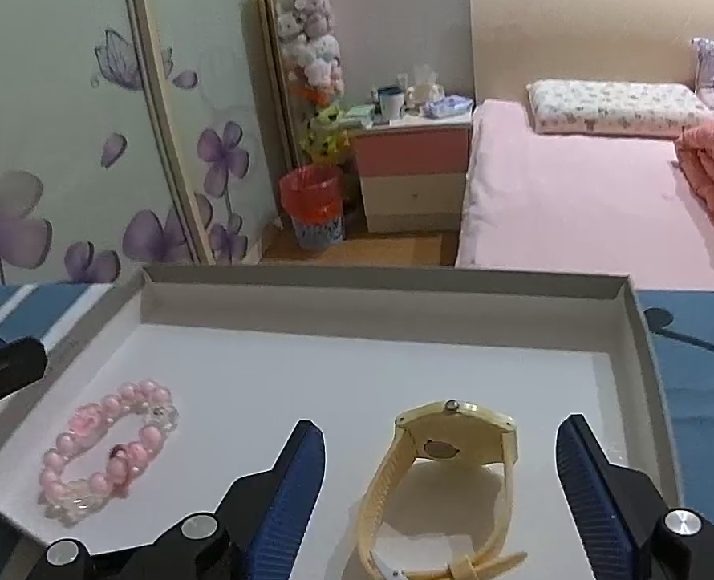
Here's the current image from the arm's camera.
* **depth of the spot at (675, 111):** 1.32 m
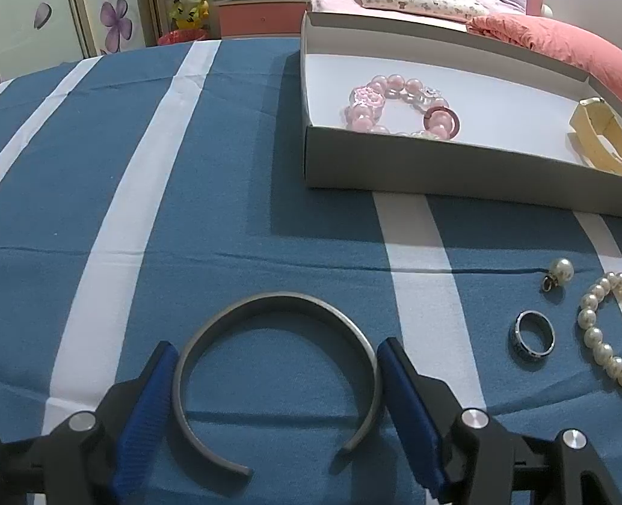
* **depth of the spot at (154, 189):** 0.17 m
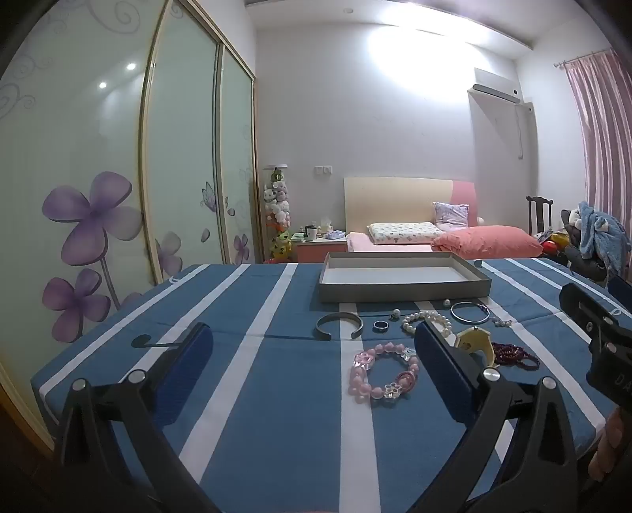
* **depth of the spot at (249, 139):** 2.11 m
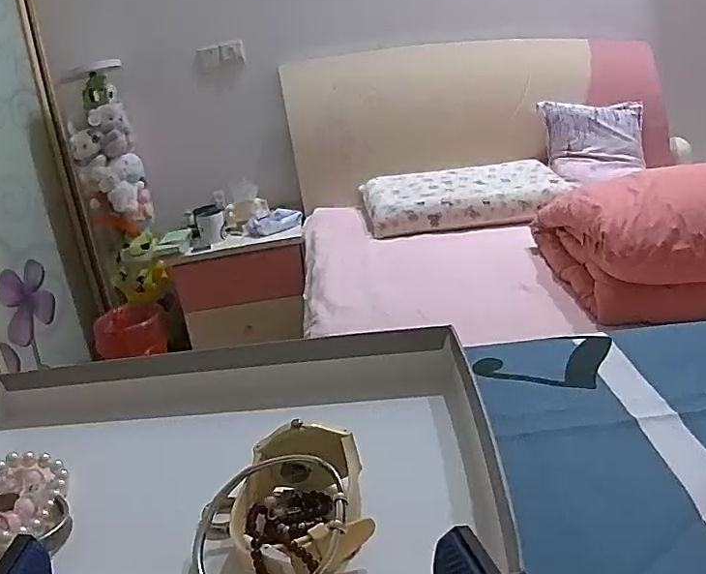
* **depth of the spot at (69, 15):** 1.96 m
